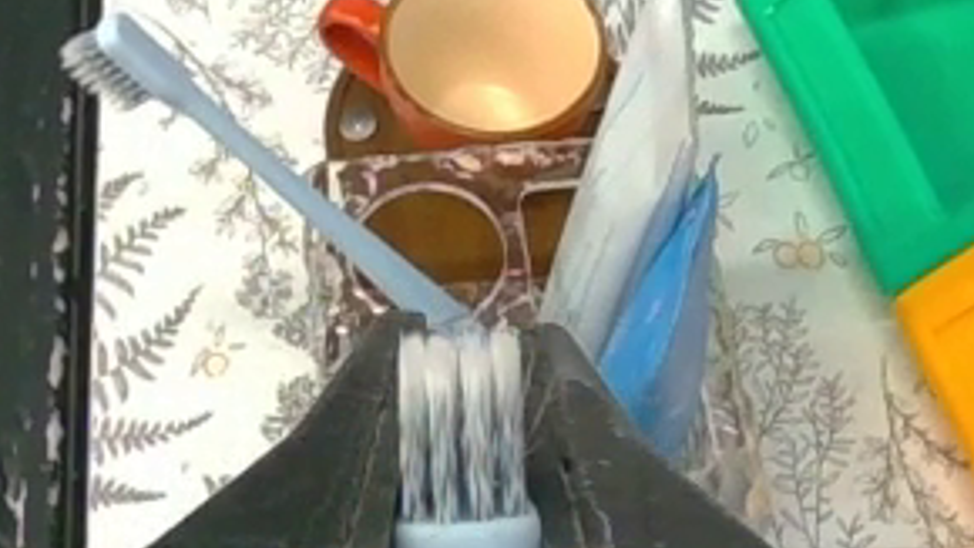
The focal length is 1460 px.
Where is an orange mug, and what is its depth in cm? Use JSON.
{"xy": [481, 45], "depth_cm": 41.9}
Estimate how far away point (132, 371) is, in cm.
44.5
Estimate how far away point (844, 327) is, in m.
0.462
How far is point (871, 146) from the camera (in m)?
0.449
